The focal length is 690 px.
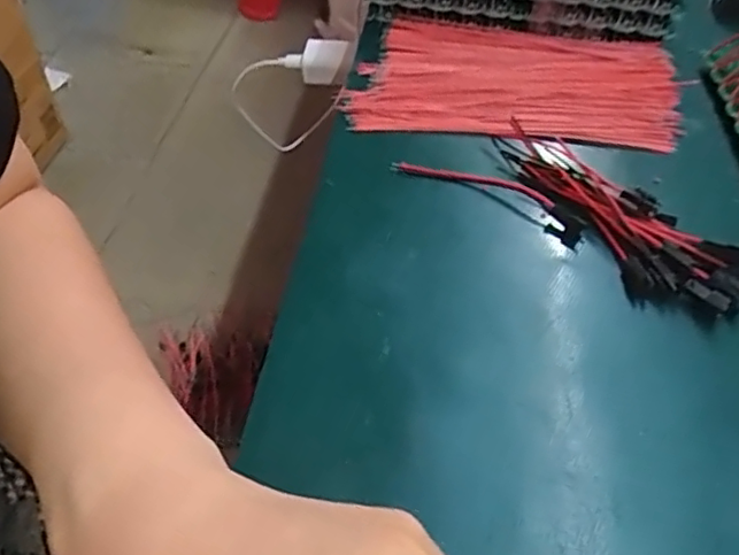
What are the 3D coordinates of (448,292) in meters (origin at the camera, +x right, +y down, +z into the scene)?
(0.035, 0.007, 0.301)

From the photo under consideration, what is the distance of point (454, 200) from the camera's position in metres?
0.340

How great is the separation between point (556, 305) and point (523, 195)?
0.070 meters

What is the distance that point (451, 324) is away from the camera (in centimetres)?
28.7

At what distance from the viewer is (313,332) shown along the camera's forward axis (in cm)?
27.8

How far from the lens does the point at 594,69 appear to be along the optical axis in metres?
0.403

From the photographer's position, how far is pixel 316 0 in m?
1.778

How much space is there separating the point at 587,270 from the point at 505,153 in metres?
0.083

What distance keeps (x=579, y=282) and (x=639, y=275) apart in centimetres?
2.6

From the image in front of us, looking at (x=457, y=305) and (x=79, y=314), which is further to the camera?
(x=457, y=305)

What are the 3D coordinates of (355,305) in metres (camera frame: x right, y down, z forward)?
(-0.006, 0.012, 0.292)

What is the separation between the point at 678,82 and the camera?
1.350 feet

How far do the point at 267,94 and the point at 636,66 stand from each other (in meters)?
0.808

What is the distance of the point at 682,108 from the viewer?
0.399 metres

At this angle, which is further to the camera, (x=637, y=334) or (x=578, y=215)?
(x=578, y=215)

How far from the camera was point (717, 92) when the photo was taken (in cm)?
39.7

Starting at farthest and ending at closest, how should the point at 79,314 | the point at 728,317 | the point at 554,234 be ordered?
the point at 554,234 → the point at 728,317 → the point at 79,314

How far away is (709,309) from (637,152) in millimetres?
118

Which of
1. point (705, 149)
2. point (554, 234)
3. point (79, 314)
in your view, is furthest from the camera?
point (705, 149)

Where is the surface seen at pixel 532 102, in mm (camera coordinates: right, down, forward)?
(93, -99, 388)

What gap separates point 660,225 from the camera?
1.030 ft

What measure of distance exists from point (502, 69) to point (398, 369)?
0.209 m
